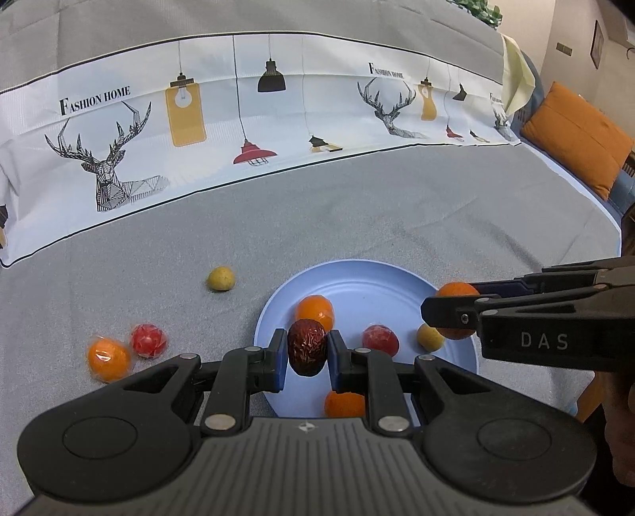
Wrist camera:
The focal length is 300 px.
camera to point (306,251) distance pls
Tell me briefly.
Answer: Around 34.7 cm.
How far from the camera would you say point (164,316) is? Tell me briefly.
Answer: It's roughly 26.3 cm from the lens.
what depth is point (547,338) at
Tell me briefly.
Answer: 7.7 cm from the camera.
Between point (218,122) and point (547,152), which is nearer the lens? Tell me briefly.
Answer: Should be point (218,122).
